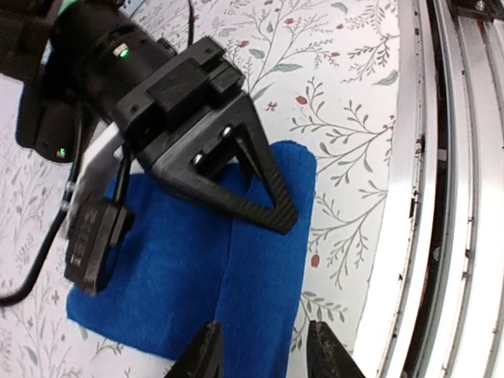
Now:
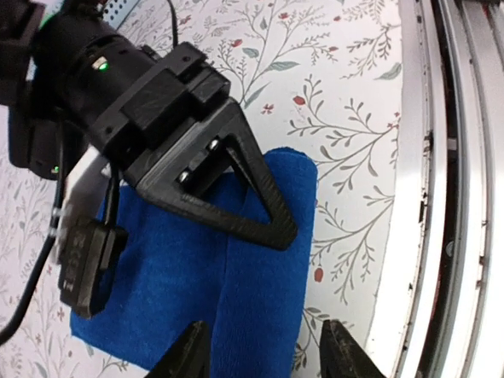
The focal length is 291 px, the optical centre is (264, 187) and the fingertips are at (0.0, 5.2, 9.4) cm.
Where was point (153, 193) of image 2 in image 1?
[168, 172]
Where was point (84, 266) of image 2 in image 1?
[94, 241]
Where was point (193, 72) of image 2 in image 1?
[212, 64]
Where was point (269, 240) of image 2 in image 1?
[272, 223]
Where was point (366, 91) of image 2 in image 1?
[364, 95]
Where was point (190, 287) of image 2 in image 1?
[191, 270]
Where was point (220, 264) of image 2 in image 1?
[222, 247]
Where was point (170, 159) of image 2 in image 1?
[187, 142]
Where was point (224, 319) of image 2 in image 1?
[226, 297]
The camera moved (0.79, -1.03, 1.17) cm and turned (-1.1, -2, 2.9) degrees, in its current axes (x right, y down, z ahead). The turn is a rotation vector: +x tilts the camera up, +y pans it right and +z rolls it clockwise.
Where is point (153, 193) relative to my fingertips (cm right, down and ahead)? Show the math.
Match in image 1: (168, 172)
Lens distortion: too large to triangulate
Depth by eye: about 12.6 cm
Right of the camera: about -5.1 cm
Down from the camera: about 0.3 cm
Offset = (right, down, depth) - fingertips = (-5.1, 0.3, 12.6) - (0.0, 5.2, 9.4) = (-5.1, -4.9, 3.2) cm
Would closing now pinch that exact spot? no
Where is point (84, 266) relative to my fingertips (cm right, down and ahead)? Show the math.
Match in image 1: (94, 241)
Lens distortion: too large to triangulate
Depth by eye: about 12.2 cm
Right of the camera: about -8.9 cm
Down from the camera: about 3.9 cm
Offset = (right, down, depth) - fingertips = (-8.9, 3.9, 12.2) - (0.0, 5.2, 9.4) = (-8.9, -1.3, 2.8) cm
Would closing now pinch that exact spot? no
